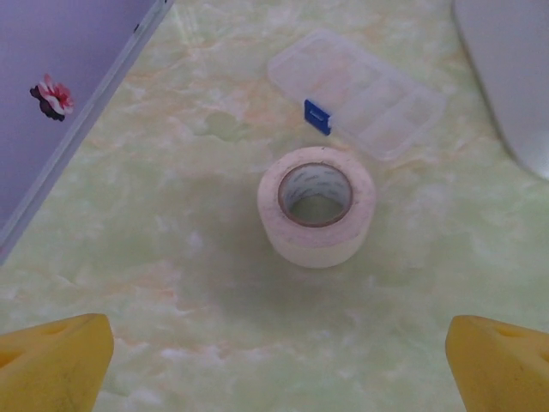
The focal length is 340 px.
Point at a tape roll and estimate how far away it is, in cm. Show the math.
Position in the image: (327, 172)
Edges: (316, 147), (316, 267)
Size in the image = 267 − 147 = 120 px
Real size ≈ 7.2 cm
Depth = focal length × real size / size in the image = 340 × 7.2 / 120 = 20.4 cm
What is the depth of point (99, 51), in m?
0.36
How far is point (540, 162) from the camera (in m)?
0.21
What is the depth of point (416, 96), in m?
0.25
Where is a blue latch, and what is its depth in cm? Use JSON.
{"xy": [315, 115], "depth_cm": 24.6}
